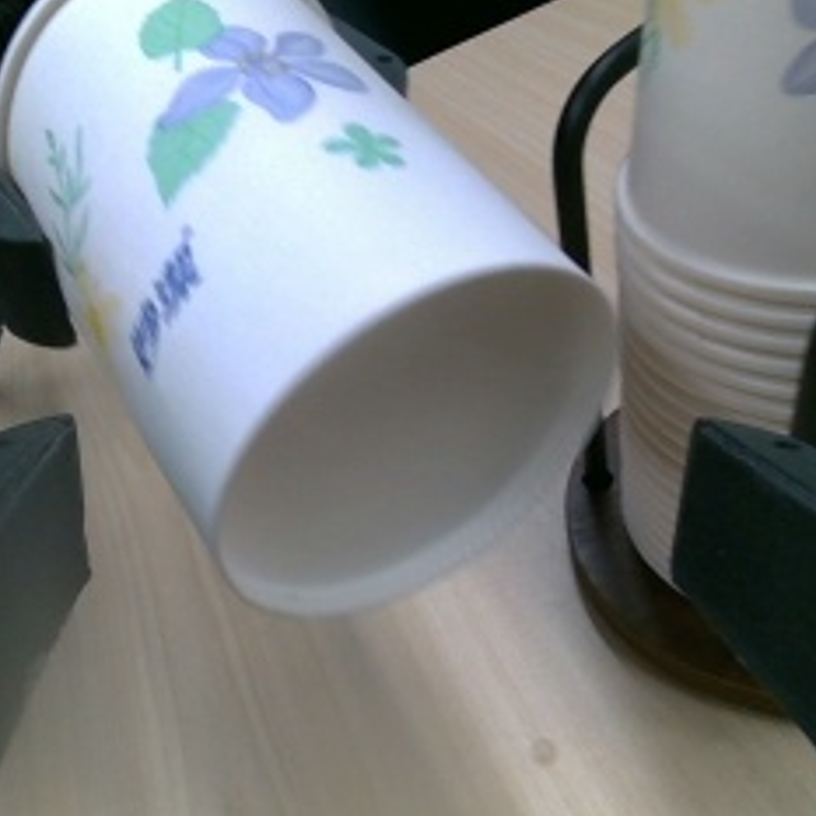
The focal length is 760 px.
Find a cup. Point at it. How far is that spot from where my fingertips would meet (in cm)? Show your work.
Where the fingertips would meet: pixel (370, 453), depth ~ 11.2 cm
Cup: pixel (323, 288), depth ~ 7.5 cm
Forward = object depth - fingertip depth = 7.5 - 11.2 = -3.7 cm
Right of the fingertips ~ -0.7 cm
Down from the fingertips ~ -1.8 cm
Straight-line distance = sqrt(forward**2 + right**2 + down**2) = sqrt((-3.7)**2 + (-0.7)**2 + (-1.8)**2) = 4.2 cm
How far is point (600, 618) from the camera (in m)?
0.20
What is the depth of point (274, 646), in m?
0.23
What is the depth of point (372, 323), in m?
0.07
